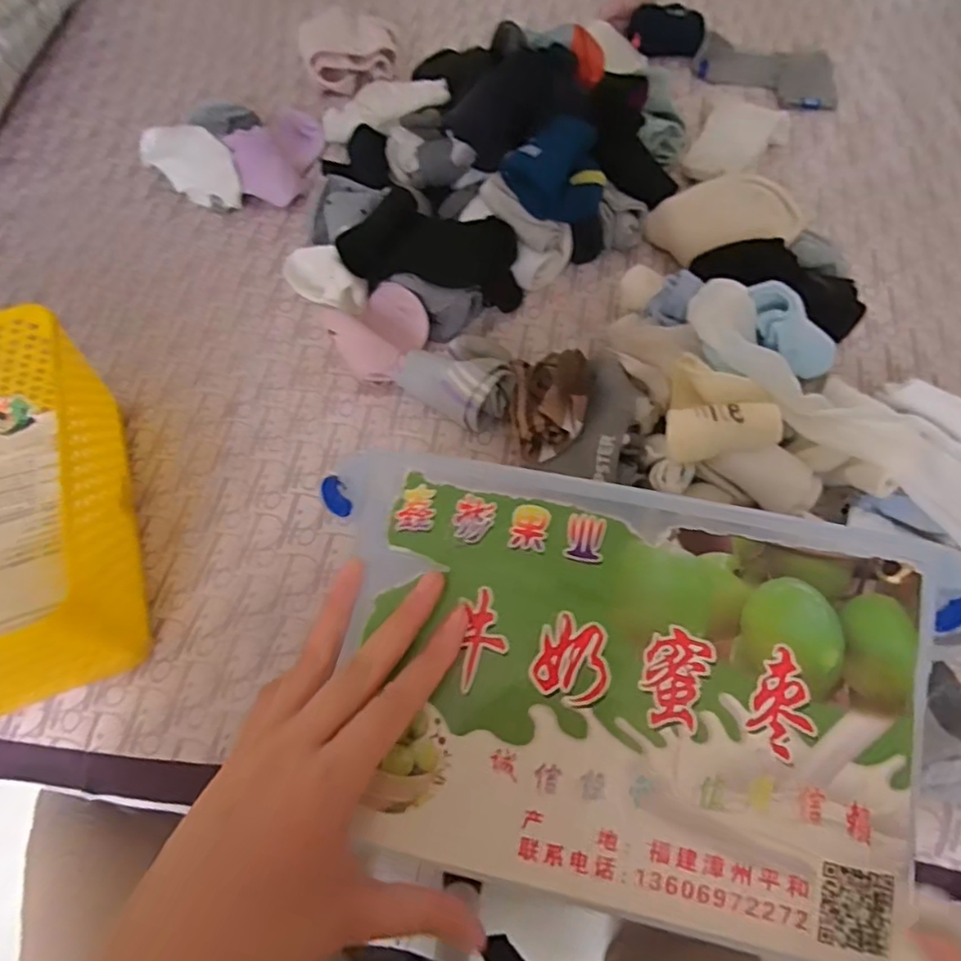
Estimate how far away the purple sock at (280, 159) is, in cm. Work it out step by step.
Opposite edges: (239, 178), (324, 144)
Physical size ≈ 10.2 cm
Size in pixels = √((324 - 239)² + (178 - 144)²) = 92 px
Focal length ≈ 620 px
Distance = focal length · physical size / size in pixels = 620 · 10.2 / 92 = 68.7 cm
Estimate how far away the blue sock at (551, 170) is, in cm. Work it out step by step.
Opposite edges: (513, 194), (595, 129)
Physical size ≈ 9.5 cm
Size in pixels = √((595 - 513)² + (194 - 129)²) = 105 px
Distance = focal length · physical size / size in pixels = 620 · 9.5 / 105 = 56.1 cm
